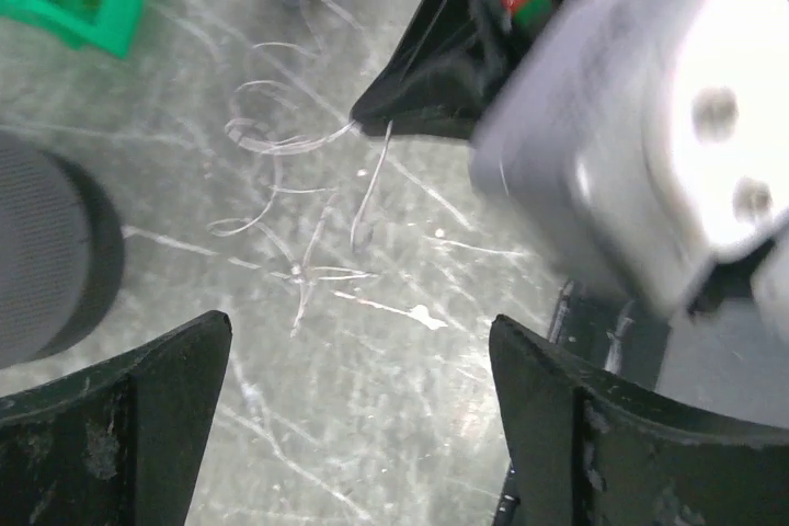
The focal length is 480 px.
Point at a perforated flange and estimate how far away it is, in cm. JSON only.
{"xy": [18, 240], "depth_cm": 37.0}
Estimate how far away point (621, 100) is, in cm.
6.1
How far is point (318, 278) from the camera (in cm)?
45.3
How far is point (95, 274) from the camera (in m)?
0.396
